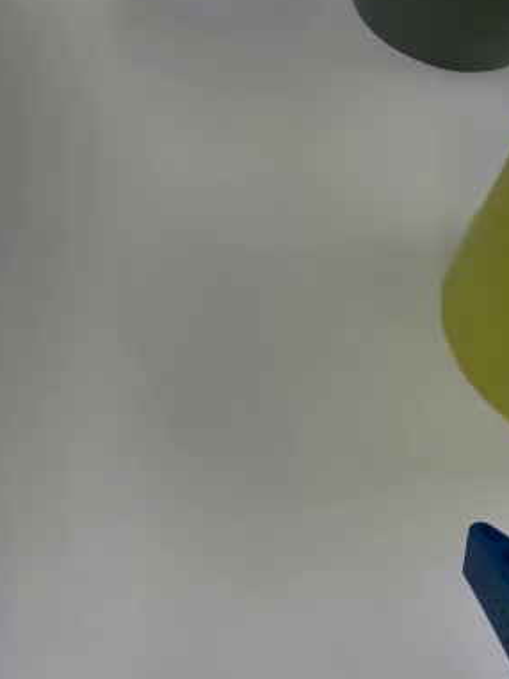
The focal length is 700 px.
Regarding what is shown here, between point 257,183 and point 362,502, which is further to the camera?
point 257,183

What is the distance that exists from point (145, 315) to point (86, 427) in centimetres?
7.8

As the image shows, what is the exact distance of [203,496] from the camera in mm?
365

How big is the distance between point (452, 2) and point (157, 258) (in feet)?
0.959

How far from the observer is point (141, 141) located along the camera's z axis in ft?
1.565

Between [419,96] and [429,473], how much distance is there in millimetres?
306

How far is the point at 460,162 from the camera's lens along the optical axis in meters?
0.521

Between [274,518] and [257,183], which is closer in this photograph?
[274,518]

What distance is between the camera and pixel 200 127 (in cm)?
49.4

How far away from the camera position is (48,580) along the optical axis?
32.9 cm

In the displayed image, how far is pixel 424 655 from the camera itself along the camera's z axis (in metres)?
0.346

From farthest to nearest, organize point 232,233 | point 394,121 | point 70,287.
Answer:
1. point 394,121
2. point 232,233
3. point 70,287

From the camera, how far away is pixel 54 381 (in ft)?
1.245

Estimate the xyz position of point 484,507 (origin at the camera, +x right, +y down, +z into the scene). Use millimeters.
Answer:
(126, 92, 389)

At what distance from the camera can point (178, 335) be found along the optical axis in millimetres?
409

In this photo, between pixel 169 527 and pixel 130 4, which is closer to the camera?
pixel 169 527

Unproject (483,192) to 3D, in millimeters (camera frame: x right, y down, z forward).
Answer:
(162, -104, 508)

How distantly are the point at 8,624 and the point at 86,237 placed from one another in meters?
0.228

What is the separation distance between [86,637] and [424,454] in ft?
0.674

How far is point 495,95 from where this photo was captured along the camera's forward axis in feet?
1.848

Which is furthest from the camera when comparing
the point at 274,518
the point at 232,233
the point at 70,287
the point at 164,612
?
the point at 232,233

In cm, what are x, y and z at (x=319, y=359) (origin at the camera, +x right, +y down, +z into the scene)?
(3.8, 1.2, 41.9)

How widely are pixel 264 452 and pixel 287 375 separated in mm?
50
